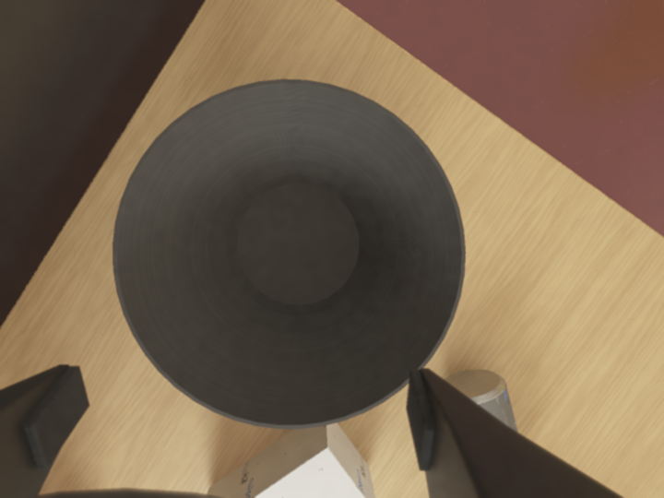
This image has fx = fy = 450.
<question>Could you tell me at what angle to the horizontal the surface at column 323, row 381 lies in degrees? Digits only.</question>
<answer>65</answer>
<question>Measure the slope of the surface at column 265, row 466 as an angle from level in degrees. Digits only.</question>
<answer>90</answer>
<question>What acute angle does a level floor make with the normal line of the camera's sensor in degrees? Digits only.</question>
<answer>84</answer>
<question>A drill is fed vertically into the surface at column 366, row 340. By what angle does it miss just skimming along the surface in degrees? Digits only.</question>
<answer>26</answer>
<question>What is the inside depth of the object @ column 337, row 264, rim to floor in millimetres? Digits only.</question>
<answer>127</answer>
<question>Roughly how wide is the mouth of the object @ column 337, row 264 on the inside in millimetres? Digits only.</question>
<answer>242</answer>
